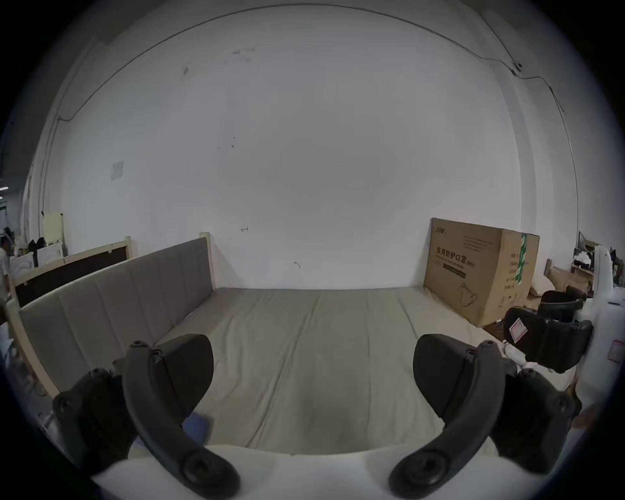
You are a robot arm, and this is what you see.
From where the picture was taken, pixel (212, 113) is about 36.0 inches away.
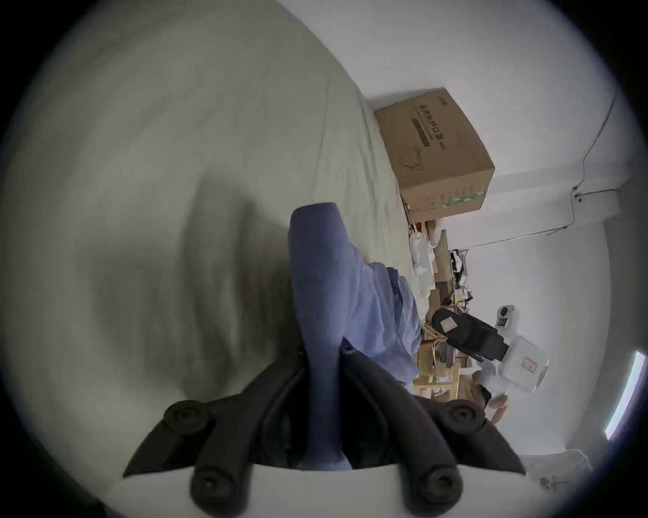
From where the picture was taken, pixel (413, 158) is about 30.9 inches away.
